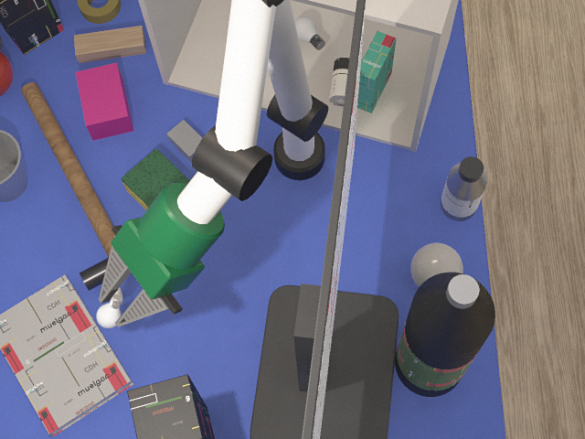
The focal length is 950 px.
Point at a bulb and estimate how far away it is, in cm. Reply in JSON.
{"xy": [110, 312], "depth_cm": 103.8}
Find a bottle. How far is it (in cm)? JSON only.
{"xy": [463, 189], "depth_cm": 119.9}
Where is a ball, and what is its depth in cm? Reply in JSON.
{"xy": [434, 262], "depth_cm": 119.2}
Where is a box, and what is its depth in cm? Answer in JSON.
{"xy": [376, 70], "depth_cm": 125.5}
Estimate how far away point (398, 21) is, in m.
1.053
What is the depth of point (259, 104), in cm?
89.2
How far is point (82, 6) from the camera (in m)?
1.403
